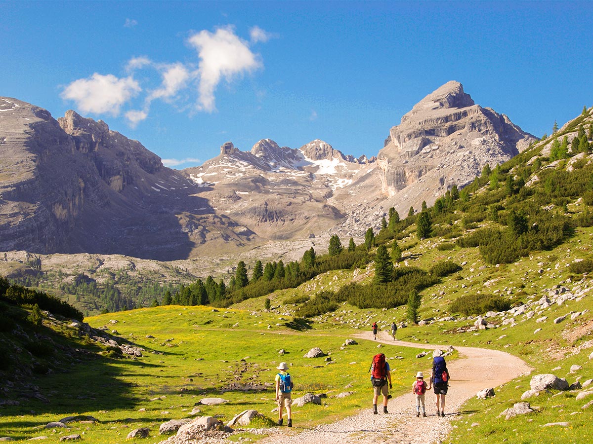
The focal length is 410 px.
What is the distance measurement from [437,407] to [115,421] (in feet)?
54.5

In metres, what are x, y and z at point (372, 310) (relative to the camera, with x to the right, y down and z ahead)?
(14.14, 16.33, 75.50)

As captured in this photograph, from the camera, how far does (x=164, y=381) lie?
33.8m

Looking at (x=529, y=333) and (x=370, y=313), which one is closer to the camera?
(x=529, y=333)

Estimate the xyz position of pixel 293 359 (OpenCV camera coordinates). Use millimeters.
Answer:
(-360, 15498, 45750)

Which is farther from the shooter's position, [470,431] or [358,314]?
[358,314]

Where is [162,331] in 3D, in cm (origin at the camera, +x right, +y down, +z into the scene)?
(-2456, 2012, 7462)

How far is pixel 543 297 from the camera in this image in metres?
43.9

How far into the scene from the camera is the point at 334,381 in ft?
108

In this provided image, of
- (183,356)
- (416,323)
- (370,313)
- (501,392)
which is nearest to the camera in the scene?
(501,392)

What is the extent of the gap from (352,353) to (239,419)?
94.9 feet

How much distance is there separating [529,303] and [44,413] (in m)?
46.0

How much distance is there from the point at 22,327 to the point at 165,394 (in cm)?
1878

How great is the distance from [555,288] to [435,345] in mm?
15292

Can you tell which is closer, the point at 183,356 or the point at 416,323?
the point at 183,356

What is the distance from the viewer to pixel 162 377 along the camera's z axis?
35.9m

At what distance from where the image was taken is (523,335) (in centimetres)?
3731

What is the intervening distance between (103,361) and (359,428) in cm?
3227

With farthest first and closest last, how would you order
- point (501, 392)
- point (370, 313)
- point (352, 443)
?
point (370, 313)
point (501, 392)
point (352, 443)

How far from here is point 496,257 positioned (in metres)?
67.4

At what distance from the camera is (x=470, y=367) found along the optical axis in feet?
101

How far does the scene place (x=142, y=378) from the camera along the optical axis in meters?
35.0

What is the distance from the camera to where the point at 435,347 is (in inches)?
1708
